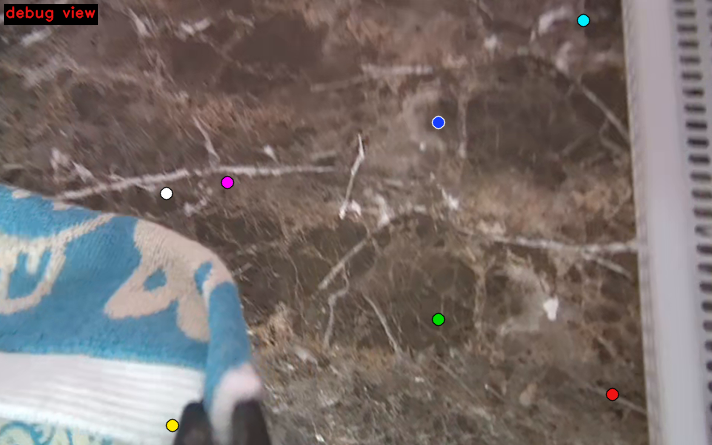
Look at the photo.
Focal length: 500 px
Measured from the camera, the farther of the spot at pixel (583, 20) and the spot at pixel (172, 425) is the spot at pixel (583, 20).
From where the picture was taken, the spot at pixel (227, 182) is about 355 mm away.
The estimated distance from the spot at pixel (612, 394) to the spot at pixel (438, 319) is 93 mm.
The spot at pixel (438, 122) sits 358 mm from the camera.
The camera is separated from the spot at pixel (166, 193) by 354 mm.
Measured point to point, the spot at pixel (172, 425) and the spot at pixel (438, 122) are 293 mm apart.
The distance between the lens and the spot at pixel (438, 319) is 344 mm.
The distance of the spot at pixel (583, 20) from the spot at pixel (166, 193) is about 303 mm.
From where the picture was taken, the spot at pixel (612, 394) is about 339 mm away.
